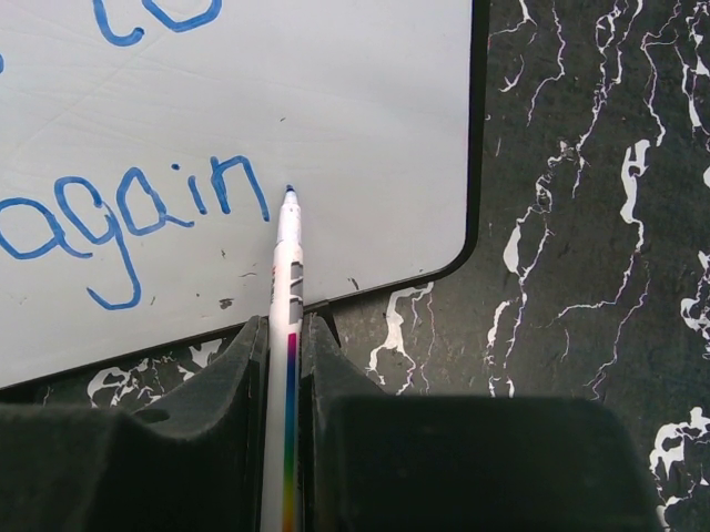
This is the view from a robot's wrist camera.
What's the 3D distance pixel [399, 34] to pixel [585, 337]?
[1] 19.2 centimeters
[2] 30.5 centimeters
1
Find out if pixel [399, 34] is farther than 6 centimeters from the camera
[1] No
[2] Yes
2
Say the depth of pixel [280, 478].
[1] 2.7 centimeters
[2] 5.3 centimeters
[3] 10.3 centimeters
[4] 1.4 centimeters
3
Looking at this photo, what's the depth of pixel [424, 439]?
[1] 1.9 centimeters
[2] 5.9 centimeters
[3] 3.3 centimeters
3
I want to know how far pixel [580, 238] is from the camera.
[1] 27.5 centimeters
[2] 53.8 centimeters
1
